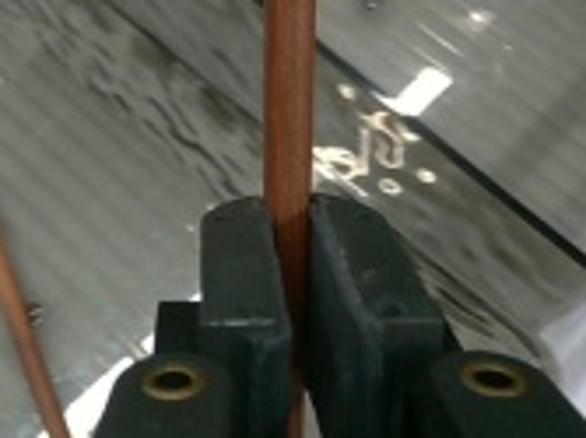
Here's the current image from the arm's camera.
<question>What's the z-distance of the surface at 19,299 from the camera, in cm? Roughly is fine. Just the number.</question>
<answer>25</answer>
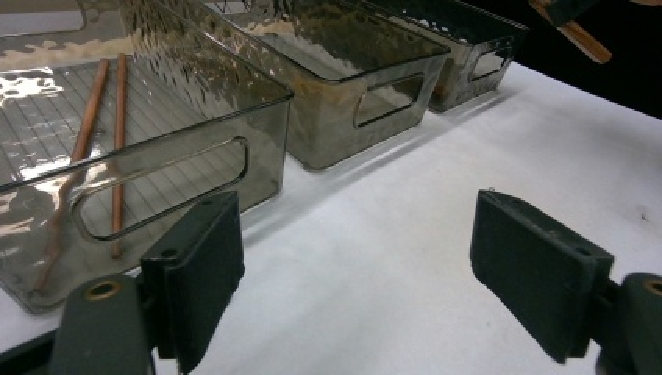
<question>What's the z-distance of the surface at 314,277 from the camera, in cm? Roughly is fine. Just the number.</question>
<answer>20</answer>
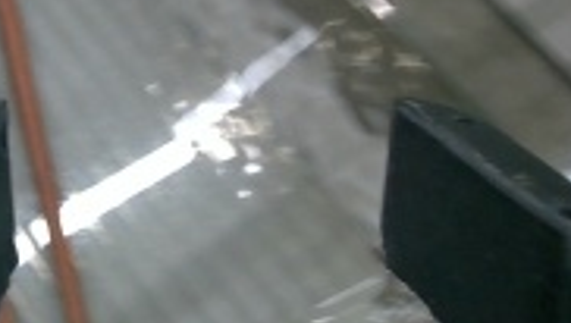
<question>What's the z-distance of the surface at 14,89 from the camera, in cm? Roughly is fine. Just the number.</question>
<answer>21</answer>
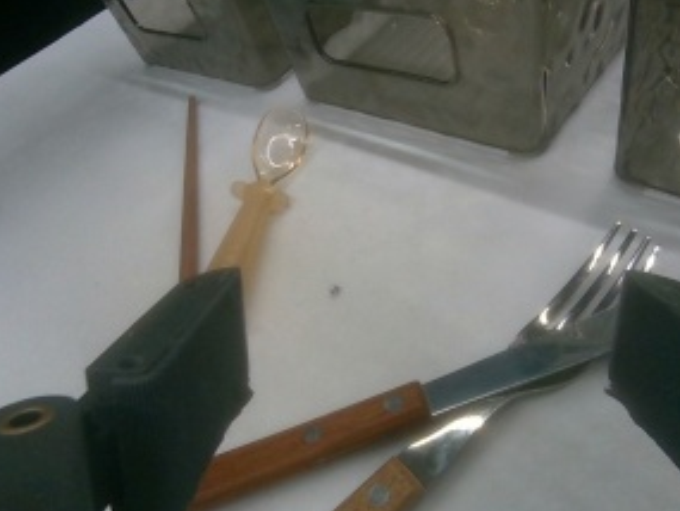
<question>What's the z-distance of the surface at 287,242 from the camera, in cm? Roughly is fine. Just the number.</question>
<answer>24</answer>
